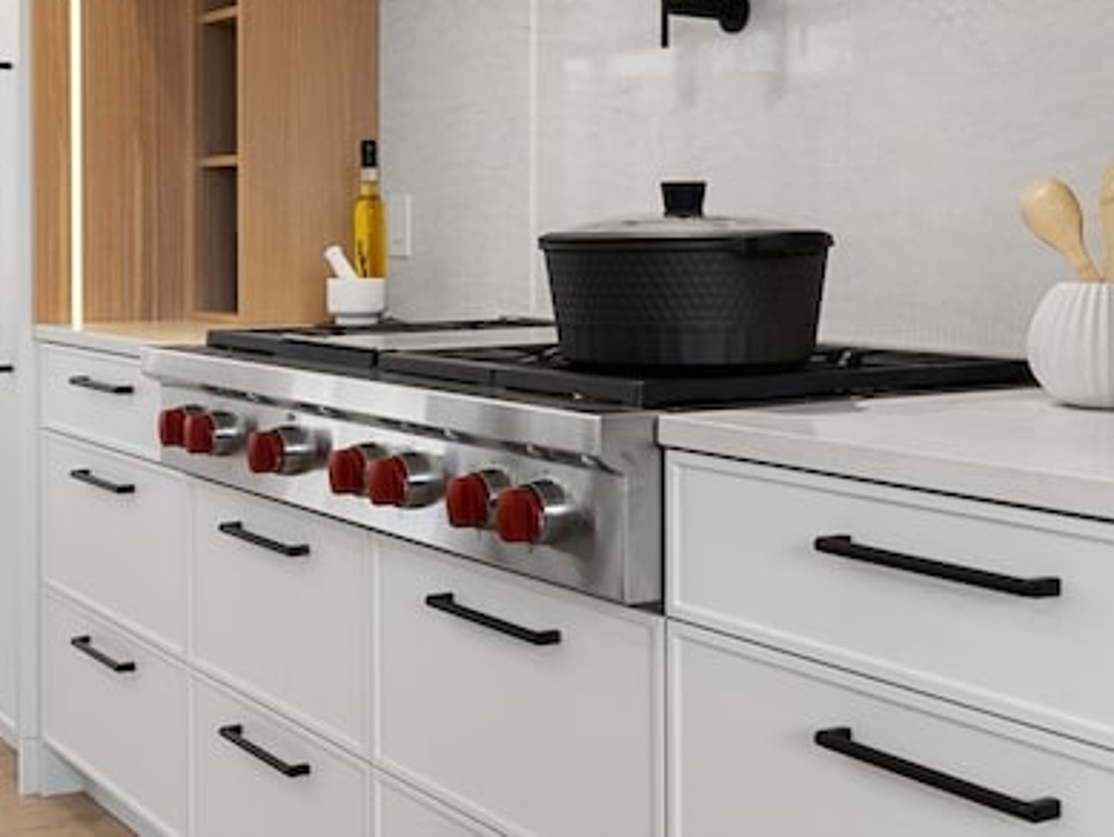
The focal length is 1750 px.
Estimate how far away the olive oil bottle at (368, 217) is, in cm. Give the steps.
Opposite edges: (369, 139), (368, 278)
Actual size ≈ 26.0 cm
Size in pixels = sqrt((369 - 368)^2 + (278 - 139)^2) = 139 px
Distance from the camera = focal length * actual size / size in pixels = 1750 * 26.0 / 139 = 327.3 cm
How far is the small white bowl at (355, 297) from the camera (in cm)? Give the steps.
Opposite edges: (325, 300), (386, 300)
Actual size ≈ 10.9 cm
Size in pixels = 386 - 325 = 61 px
Distance from the camera = focal length * actual size / size in pixels = 1750 * 10.9 / 61 = 312.7 cm
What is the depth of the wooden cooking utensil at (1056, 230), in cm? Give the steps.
Opposite edges: (1043, 179), (1077, 280)
Actual size ≈ 10.8 cm
Size in pixels = sqrt((1077 - 1043)^2 + (280 - 179)^2) = 107 px
Distance from the camera = focal length * actual size / size in pixels = 1750 * 10.8 / 107 = 176.6 cm
